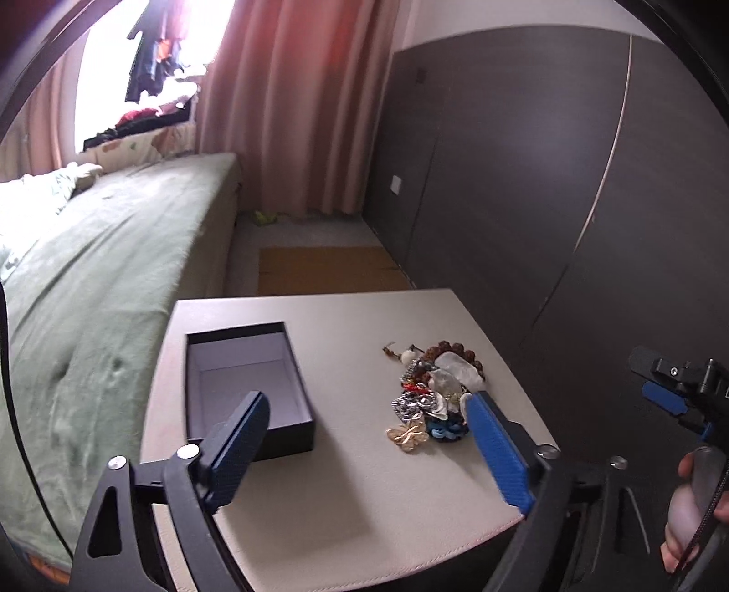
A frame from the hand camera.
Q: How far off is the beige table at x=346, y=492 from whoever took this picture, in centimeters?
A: Maybe 20.5 cm.
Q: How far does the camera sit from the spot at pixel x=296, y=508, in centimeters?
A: Close to 18.5 cm.
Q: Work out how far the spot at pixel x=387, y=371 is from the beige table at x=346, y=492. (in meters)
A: About 0.148 m.
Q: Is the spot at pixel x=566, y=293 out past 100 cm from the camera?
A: No
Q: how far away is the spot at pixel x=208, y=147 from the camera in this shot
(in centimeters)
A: The camera is 117.7 cm from the spot at pixel x=208, y=147.
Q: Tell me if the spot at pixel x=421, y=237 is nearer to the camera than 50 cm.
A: No
